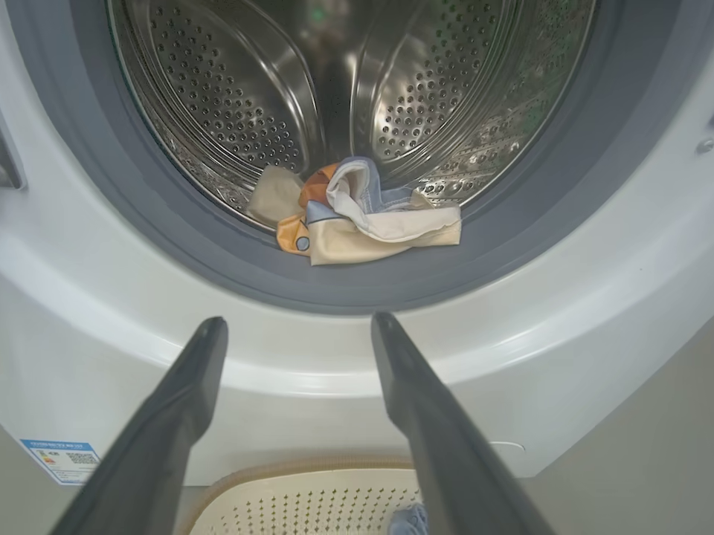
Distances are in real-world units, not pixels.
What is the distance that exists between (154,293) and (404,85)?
0.446m

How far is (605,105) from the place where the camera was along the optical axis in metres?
0.233

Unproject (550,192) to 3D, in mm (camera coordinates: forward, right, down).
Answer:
(259, 128, -51)

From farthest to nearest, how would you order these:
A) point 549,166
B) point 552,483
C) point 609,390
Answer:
point 552,483 > point 609,390 > point 549,166

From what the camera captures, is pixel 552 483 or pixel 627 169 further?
pixel 552 483

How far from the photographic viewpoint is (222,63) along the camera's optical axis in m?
0.477

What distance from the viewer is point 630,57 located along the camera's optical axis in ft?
0.695

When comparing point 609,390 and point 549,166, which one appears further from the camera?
point 609,390

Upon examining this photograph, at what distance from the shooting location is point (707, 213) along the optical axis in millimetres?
249

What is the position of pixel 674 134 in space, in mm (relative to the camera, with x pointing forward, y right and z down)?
(220, 179, -75)

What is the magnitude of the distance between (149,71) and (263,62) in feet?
0.525

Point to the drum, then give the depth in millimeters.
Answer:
(250,96), 507 millimeters

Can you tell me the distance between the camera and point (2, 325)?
20.5cm

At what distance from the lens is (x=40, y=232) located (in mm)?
190

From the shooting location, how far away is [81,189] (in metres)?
0.182

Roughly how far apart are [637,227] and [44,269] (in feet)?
1.240

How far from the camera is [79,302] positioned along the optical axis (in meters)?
0.217

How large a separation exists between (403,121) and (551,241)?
1.193ft
